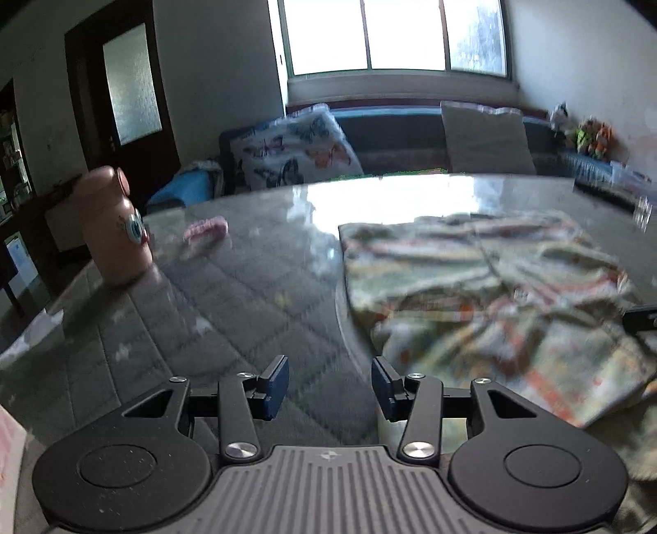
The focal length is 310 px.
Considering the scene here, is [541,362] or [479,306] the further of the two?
[479,306]

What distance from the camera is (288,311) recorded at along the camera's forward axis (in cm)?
26.3

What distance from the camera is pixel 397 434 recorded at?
162mm

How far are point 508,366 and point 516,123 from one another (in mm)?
1987

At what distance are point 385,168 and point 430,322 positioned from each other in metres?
1.661

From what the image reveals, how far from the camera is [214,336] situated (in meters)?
0.246

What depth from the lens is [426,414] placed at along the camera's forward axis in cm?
7.7

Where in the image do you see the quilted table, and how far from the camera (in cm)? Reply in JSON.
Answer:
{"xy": [230, 312], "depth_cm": 27.1}

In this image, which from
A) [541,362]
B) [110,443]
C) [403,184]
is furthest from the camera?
[403,184]

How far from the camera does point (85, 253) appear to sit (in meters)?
2.067

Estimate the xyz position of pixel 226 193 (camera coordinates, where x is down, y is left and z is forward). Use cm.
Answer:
(-52.0, 56.9, 154.0)

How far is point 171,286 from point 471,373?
31.5 centimetres

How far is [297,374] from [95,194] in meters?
0.319

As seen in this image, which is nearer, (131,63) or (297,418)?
(297,418)

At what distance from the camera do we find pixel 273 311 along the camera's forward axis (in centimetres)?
26.5

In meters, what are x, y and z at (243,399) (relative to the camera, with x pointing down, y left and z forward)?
(0.033, 0.026, 0.085)

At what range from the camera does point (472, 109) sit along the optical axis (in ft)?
4.794

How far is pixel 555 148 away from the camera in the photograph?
5.069ft
